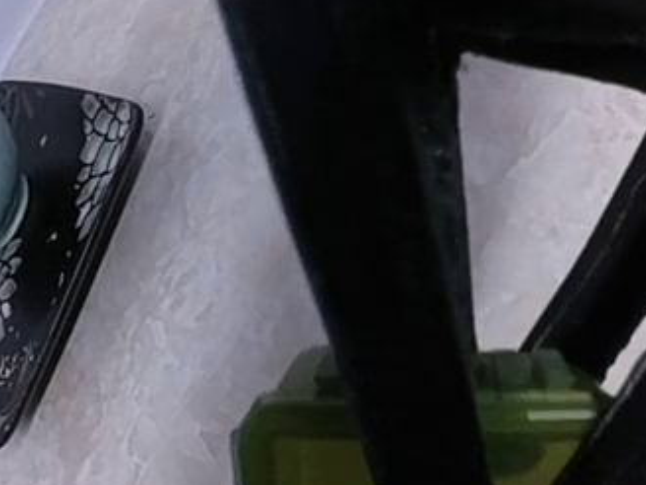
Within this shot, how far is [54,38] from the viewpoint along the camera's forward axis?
1.543 feet

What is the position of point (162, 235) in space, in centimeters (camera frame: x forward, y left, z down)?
(33.3, 7.8, -0.3)

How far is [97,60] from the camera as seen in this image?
1.394ft

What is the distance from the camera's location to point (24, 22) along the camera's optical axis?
1.777ft

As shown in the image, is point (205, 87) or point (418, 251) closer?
point (418, 251)

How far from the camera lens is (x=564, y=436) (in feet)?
0.201

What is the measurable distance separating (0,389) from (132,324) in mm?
92

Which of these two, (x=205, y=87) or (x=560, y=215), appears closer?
(x=560, y=215)

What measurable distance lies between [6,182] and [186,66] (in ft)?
0.387

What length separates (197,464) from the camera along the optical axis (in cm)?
27.5

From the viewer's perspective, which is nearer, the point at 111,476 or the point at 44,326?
the point at 111,476

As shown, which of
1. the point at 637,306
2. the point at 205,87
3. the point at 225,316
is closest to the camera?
the point at 637,306

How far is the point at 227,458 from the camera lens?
10.89 inches

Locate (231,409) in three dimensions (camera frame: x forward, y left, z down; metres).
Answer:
(0.276, 0.038, 0.067)

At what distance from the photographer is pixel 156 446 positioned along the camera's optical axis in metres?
0.289

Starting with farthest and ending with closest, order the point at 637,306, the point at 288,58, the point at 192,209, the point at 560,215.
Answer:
1. the point at 192,209
2. the point at 560,215
3. the point at 637,306
4. the point at 288,58

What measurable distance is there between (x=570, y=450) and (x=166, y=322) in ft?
0.880

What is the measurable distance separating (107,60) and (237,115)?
0.451ft

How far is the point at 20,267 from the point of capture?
0.373m

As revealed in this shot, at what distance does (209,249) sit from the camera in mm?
313

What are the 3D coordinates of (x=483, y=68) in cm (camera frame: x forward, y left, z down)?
(27.2, -6.4, -7.1)

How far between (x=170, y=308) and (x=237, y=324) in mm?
41
